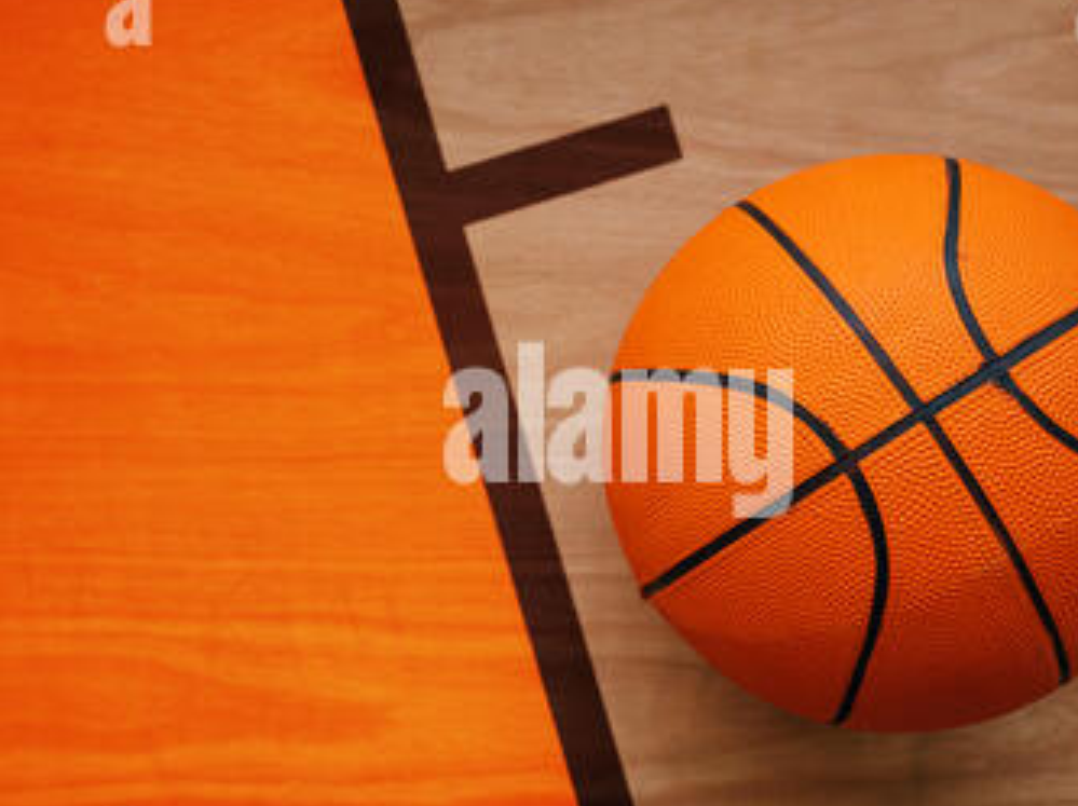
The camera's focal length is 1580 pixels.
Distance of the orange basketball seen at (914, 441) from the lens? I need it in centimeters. 63.3 centimeters
